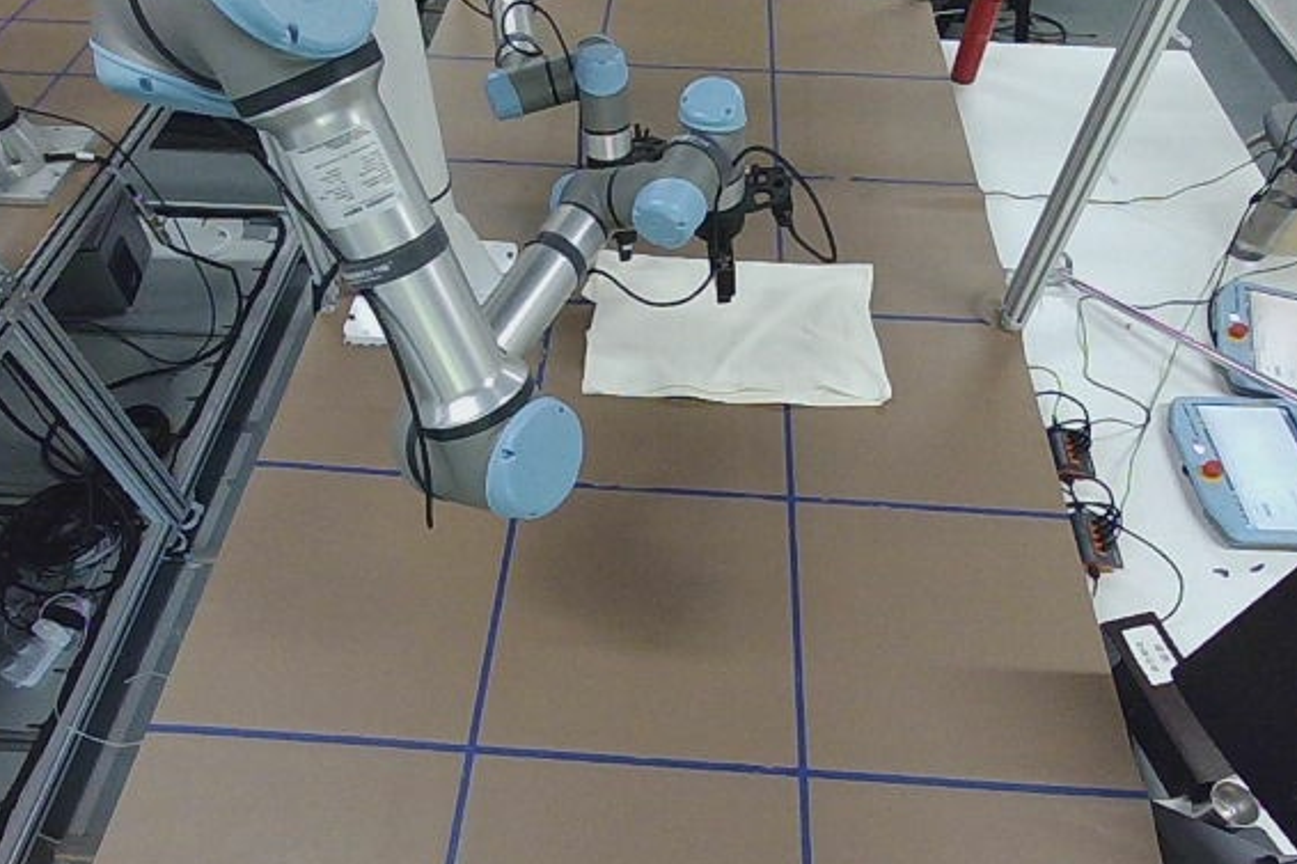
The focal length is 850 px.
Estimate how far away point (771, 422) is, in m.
1.32
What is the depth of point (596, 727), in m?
1.03
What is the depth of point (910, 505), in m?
1.23
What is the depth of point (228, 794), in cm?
98.8
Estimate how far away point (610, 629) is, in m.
1.11
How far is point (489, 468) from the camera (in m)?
0.77
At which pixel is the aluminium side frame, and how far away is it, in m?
(85, 427), 1.778 m
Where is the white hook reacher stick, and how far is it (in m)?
(1066, 271), 1.658 m
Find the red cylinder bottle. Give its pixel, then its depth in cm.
(986, 8), 196.0 cm
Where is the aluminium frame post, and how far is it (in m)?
(1107, 131), 1.134 m
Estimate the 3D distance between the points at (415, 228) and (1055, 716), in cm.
91.8
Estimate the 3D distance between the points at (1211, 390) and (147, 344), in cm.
259.9
